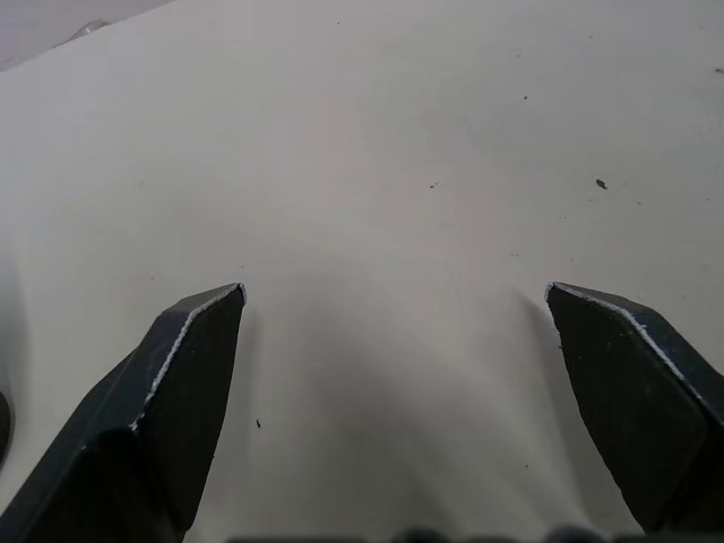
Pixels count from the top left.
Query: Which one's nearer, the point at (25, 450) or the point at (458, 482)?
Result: Looks like the point at (458, 482).
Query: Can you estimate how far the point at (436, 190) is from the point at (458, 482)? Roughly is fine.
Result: 0.09 meters
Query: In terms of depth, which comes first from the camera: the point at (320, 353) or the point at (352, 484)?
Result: The point at (352, 484).
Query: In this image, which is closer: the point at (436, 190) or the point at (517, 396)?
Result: Should be the point at (517, 396).
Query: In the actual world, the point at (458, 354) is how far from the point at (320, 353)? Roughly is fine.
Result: Roughly 0.04 meters.
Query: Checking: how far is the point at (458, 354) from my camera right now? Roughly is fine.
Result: Looks like 0.11 meters.
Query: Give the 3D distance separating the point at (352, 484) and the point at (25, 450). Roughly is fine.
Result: It's about 0.09 meters.
